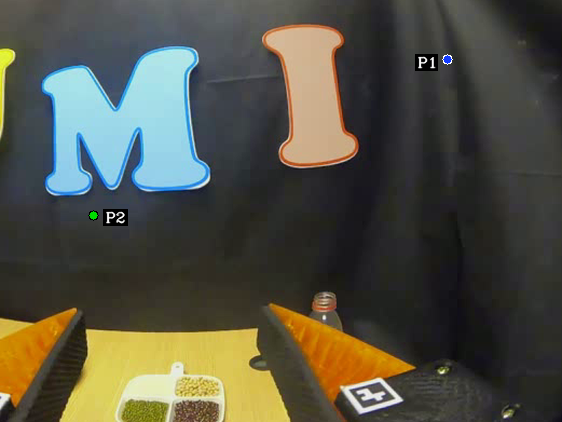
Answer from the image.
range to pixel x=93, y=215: 61.9 centimetres
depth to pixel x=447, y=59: 58.4 centimetres
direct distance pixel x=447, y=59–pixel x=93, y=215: 81.3 centimetres
